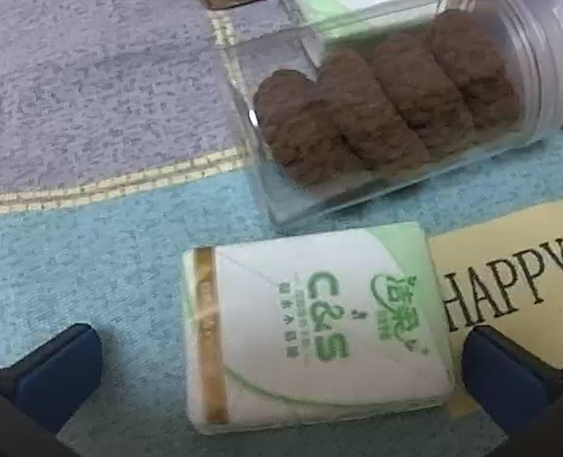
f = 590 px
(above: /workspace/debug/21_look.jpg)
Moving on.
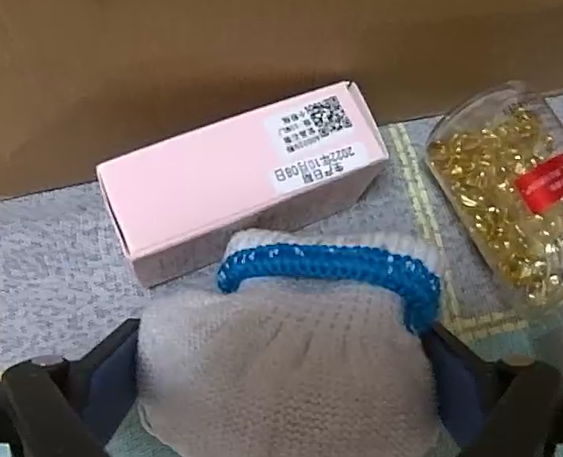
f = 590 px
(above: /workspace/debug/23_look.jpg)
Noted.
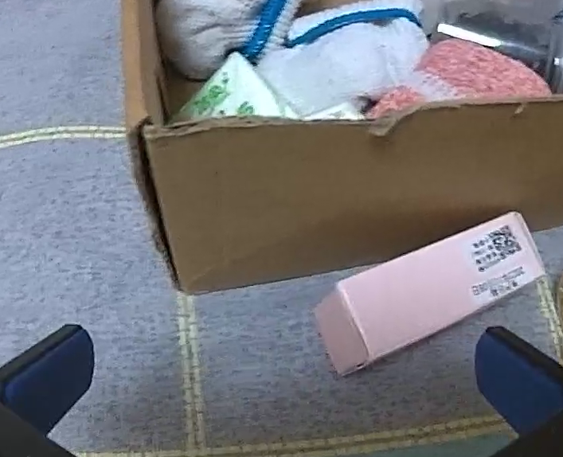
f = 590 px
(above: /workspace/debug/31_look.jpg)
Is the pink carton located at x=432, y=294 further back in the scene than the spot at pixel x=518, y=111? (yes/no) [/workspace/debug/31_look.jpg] Yes
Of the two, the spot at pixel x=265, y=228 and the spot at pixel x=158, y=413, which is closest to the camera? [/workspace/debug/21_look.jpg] The spot at pixel x=158, y=413
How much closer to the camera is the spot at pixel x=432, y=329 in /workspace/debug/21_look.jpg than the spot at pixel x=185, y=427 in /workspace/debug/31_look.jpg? 0.069 m
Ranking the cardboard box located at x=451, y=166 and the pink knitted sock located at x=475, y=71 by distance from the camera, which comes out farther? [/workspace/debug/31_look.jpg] The pink knitted sock
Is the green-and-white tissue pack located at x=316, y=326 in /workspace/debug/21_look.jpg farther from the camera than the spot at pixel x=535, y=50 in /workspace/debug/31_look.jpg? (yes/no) No
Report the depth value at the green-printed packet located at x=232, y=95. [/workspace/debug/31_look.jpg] Around 0.241 m
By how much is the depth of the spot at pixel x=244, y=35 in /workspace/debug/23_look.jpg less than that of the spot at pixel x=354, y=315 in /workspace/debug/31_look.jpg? 0.042 m
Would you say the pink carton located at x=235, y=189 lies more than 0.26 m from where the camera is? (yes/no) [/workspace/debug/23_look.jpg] No
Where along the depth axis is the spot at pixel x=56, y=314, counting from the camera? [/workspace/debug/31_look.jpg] Around 0.220 m
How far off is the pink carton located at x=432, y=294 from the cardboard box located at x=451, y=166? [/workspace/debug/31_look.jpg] Around 0.044 m
